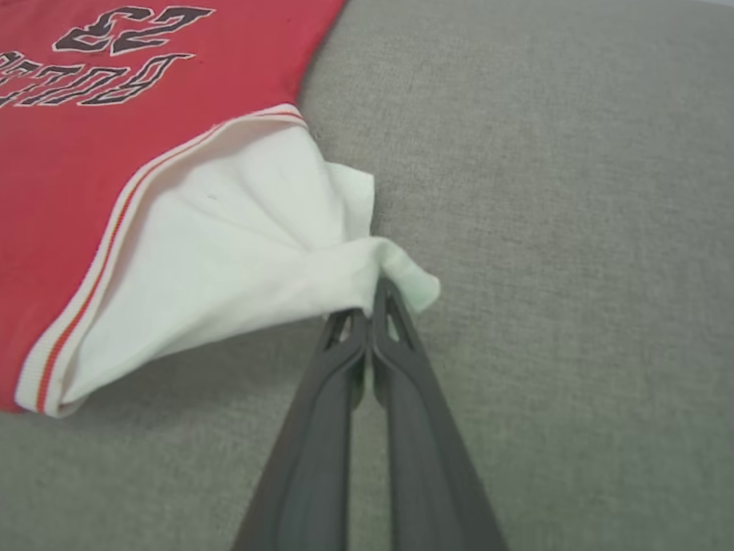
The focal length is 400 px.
Point [631, 404] is how far from the camera?
[A] 1.6 centimeters
[B] 3.3 centimeters
[C] 6.5 centimeters
[D] 13.0 centimeters
Answer: [D]
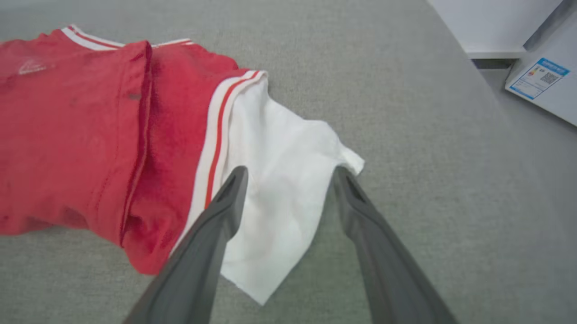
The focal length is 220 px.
Point [57, 89] is how far from the camera?
[A] 42.4 centimeters
[B] 29.1 centimeters
[C] 13.7 centimeters
[D] 20.0 centimeters
Answer: [C]
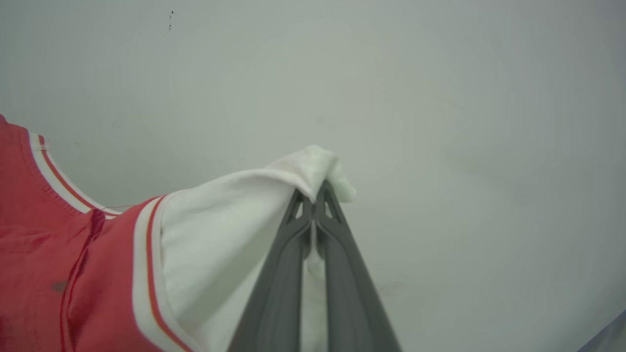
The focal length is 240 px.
Point [130, 99] is how far from the camera?
[A] 25.8 centimeters
[B] 99.4 centimeters
[C] 50.6 centimeters
Answer: [C]
